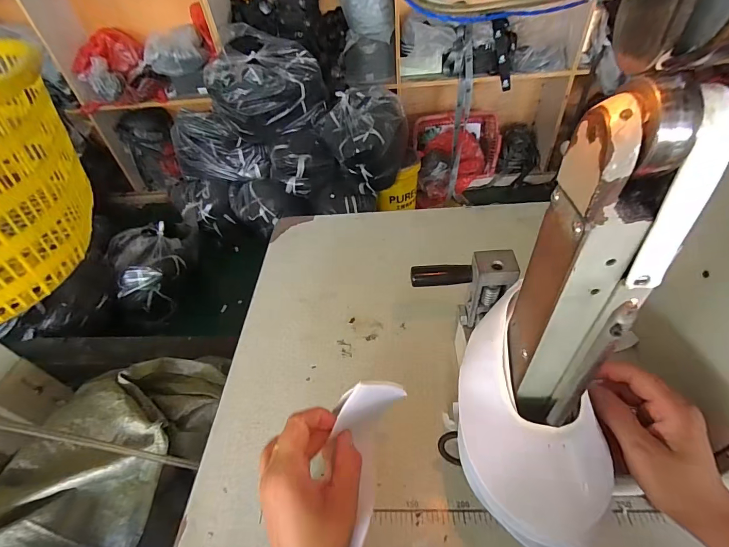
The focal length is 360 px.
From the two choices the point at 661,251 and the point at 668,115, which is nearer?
the point at 668,115

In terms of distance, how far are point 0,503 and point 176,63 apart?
6.109ft

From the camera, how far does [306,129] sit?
162.3 centimetres

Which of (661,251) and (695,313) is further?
(695,313)

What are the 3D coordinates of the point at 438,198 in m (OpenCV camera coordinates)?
(0.422, -0.425, 2.015)

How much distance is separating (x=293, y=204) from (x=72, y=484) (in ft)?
4.517

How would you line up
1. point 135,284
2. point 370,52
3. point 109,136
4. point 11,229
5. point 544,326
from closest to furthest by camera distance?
point 544,326, point 11,229, point 135,284, point 370,52, point 109,136

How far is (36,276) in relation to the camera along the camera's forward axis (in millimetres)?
571

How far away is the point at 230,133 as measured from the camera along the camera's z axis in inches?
65.78

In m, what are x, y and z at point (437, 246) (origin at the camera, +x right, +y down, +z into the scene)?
(0.122, -0.045, 0.595)

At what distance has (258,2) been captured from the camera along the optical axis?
5.694 ft

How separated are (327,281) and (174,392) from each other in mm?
459

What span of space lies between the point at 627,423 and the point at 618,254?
183 mm

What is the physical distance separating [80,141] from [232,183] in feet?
3.935

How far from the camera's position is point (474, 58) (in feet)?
5.592

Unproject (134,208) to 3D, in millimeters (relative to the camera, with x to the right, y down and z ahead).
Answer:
(-1495, -424, 2316)

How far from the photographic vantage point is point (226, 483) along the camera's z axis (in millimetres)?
376

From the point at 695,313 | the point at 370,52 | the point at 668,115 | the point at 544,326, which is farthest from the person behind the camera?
the point at 370,52

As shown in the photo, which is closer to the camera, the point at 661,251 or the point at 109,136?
the point at 661,251

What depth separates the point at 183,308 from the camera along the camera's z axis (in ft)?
5.210

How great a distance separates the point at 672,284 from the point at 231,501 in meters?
0.479

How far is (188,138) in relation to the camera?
170.6 centimetres

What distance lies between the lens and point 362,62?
1.729 meters
